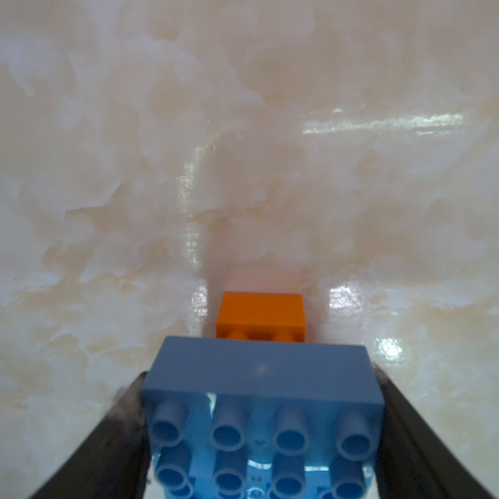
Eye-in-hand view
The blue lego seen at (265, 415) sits 2.2 cm from the gripper's fingertips.
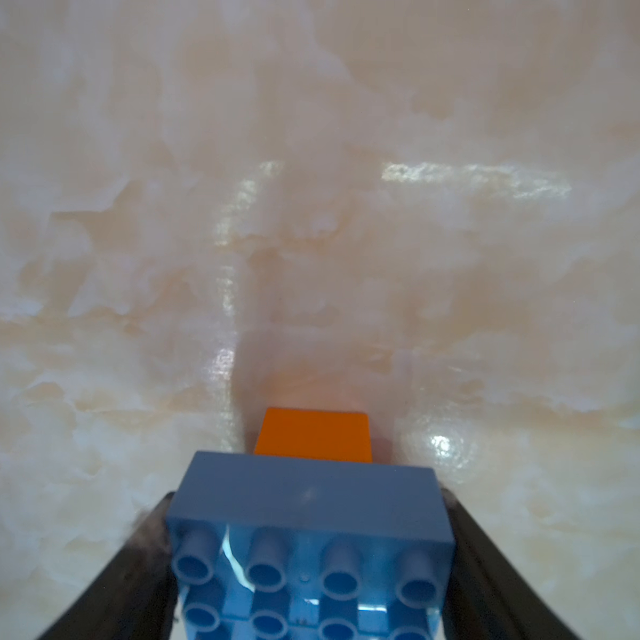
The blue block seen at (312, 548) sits 2.3 cm from the gripper's fingertips.
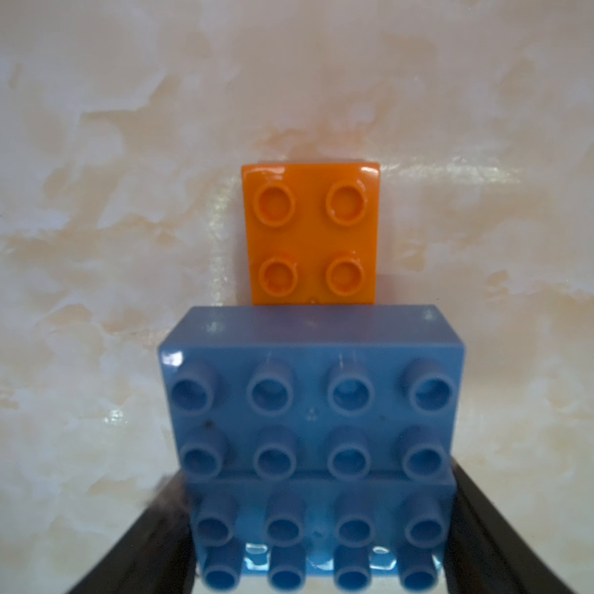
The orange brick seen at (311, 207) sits 7.1 cm from the gripper's fingertips.
